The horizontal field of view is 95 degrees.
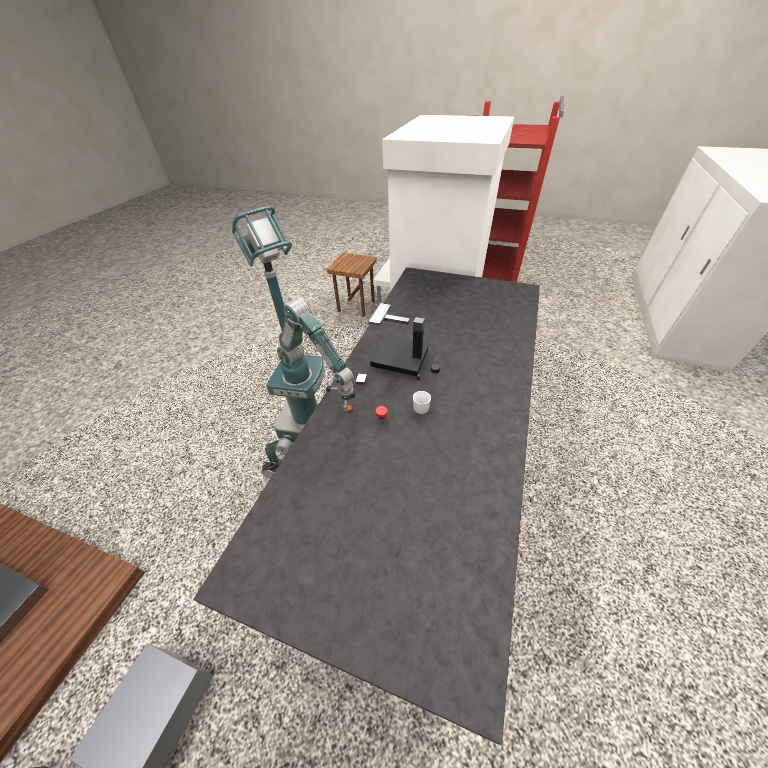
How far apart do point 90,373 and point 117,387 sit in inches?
16.66

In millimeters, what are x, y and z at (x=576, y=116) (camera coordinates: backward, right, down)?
(-4785, 2653, -3687)

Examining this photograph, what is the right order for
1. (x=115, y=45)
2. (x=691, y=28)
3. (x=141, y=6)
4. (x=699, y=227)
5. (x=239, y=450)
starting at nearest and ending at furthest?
(x=239, y=450)
(x=699, y=227)
(x=691, y=28)
(x=141, y=6)
(x=115, y=45)

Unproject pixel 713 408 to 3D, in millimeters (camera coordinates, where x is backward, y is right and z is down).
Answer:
(-2790, 2649, 197)

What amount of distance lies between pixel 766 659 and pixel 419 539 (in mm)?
1922

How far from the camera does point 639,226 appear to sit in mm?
5321

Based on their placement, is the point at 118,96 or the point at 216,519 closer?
the point at 216,519

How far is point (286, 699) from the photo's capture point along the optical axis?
1.645 meters

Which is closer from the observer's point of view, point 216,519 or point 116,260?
point 216,519

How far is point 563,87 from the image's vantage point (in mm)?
4635

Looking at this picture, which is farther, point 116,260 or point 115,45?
point 115,45

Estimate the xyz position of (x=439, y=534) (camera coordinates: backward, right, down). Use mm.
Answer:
(-1328, 212, 576)

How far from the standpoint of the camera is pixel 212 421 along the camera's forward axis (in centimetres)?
286.2

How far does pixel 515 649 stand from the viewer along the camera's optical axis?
174.9cm

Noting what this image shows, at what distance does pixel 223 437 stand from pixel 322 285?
7.798ft

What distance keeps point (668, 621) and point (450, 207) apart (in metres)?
2.755

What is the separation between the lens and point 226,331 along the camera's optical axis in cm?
374.3

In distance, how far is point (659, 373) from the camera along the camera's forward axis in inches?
121.54

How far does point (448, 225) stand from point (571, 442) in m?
1.852

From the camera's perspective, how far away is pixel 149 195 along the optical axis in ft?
23.616

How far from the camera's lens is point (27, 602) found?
1.829 metres

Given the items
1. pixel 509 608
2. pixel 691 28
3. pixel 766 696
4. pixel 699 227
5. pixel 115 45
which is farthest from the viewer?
pixel 115 45

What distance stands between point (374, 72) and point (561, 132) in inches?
113.96
